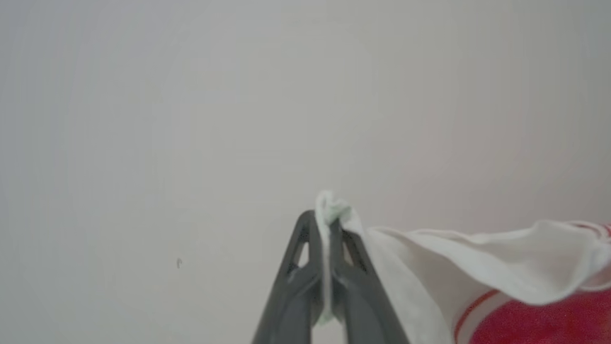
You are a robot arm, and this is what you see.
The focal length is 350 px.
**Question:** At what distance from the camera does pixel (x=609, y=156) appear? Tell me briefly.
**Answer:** The camera is 326 mm from pixel (x=609, y=156).

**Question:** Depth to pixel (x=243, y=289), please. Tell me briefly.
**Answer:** 324 mm or so.

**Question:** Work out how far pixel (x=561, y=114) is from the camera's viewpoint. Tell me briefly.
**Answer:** Looks like 315 mm.

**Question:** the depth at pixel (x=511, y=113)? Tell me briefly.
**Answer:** Approximately 312 mm.

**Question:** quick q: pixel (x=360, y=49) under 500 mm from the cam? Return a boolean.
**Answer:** true

